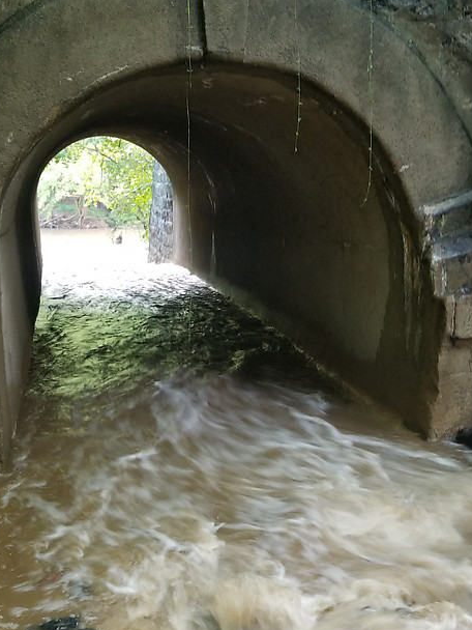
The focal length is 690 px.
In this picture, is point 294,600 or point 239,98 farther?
point 239,98

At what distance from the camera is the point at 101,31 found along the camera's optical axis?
3.51 metres

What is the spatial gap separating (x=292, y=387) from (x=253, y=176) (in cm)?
228

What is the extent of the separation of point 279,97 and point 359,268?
1.43 metres

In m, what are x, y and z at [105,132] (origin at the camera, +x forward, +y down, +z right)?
(8.10, -2.10, -1.51)

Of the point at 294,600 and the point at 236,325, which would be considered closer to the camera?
the point at 294,600

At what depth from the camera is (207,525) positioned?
343cm

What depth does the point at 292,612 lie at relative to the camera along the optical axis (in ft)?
8.85

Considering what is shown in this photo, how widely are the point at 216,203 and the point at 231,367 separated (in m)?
3.16

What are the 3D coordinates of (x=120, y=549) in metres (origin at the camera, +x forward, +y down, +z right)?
(3.17, 1.07, -0.53)

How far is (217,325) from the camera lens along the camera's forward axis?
749 cm

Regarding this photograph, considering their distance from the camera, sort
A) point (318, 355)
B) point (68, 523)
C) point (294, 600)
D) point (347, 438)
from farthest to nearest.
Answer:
1. point (318, 355)
2. point (347, 438)
3. point (68, 523)
4. point (294, 600)

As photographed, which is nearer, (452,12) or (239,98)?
(452,12)

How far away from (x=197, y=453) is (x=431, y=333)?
1.64 m

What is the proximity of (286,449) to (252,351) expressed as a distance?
218 cm

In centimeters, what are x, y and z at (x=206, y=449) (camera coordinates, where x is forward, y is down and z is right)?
(447, 87, -19)

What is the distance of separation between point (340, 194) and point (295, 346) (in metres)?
1.91

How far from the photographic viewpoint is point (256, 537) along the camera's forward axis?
3.32m

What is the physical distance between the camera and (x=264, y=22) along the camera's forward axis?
3727mm

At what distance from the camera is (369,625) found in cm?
256

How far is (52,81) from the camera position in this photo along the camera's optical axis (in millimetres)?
3474

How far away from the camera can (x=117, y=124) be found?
730 centimetres

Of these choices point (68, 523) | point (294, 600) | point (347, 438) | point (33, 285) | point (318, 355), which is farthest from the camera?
point (33, 285)
